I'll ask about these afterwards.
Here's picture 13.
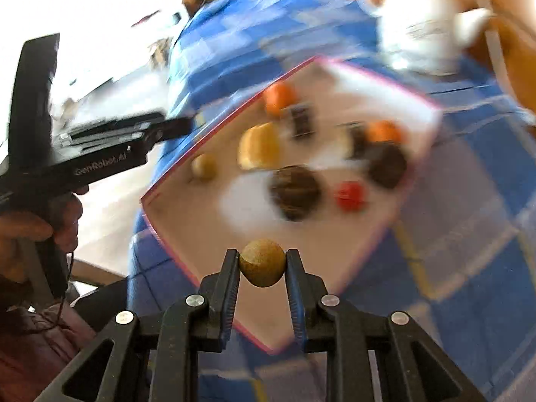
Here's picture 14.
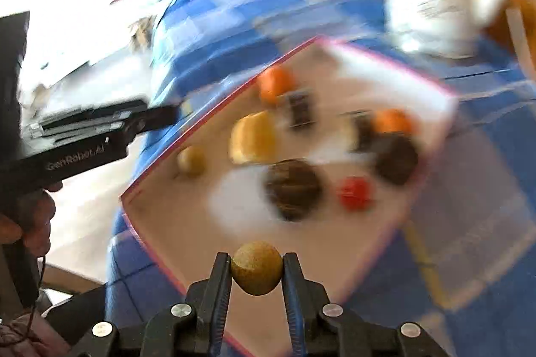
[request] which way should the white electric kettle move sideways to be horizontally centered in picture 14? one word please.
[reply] Left
